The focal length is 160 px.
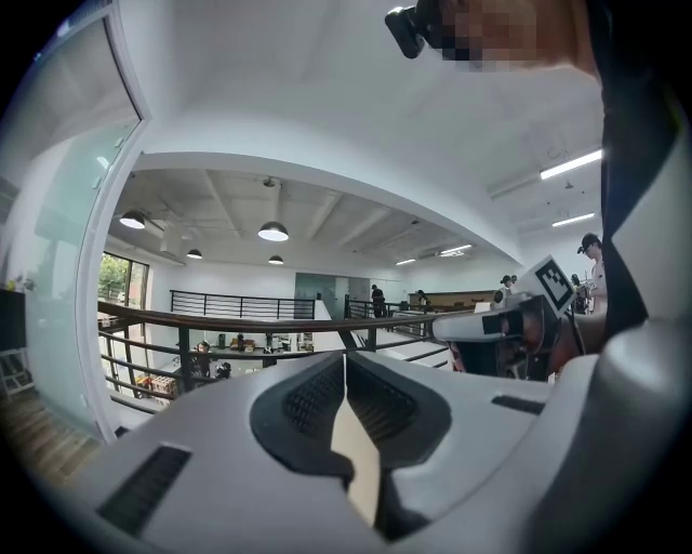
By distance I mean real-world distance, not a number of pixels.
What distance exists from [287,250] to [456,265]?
6815 millimetres

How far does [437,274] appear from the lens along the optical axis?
6575mm

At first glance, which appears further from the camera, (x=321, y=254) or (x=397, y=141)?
(x=321, y=254)

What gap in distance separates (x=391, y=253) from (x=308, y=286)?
3.916 metres

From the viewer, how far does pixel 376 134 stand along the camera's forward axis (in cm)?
143.8

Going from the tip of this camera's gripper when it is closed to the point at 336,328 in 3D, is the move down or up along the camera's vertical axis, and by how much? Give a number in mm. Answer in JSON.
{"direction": "down", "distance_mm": 336}

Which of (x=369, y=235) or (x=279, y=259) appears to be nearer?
(x=279, y=259)

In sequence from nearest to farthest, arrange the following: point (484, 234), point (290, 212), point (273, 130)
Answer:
1. point (273, 130)
2. point (484, 234)
3. point (290, 212)

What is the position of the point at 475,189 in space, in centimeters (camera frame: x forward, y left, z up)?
(237.2, -242.0, 157.1)

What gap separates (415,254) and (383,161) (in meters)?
6.007

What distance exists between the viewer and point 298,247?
6.197m

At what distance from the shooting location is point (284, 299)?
5.872 meters

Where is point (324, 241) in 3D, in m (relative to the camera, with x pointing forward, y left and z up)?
(6.589, 0.858, 1.318)

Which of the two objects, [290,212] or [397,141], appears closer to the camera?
[397,141]

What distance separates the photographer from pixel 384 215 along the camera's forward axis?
4.228 m

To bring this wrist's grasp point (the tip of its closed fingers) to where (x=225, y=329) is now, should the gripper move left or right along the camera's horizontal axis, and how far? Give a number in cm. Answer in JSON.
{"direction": "left", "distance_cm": 74.1}

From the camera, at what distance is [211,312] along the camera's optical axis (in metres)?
4.717

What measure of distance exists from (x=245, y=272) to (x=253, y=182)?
3525mm

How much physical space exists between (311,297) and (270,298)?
1603 mm

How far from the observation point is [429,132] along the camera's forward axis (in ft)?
6.202

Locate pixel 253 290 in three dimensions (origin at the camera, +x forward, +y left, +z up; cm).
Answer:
(542.4, 333.7, -60.8)

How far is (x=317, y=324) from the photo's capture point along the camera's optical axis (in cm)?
106.8

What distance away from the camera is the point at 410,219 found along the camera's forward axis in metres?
4.351

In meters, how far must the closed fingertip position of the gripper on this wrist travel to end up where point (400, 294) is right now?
8.603

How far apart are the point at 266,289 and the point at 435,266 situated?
702.0 centimetres

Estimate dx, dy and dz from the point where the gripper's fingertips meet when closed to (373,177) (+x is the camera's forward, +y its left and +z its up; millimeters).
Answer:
(1214, -241, 911)

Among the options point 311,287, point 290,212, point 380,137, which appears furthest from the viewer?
point 311,287
